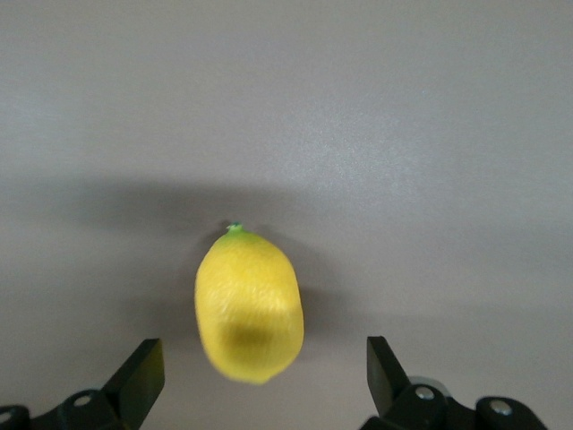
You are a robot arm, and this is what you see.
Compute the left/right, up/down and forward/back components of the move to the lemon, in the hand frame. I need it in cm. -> left: 1.1 cm / up: 1.6 cm / forward: 2.0 cm
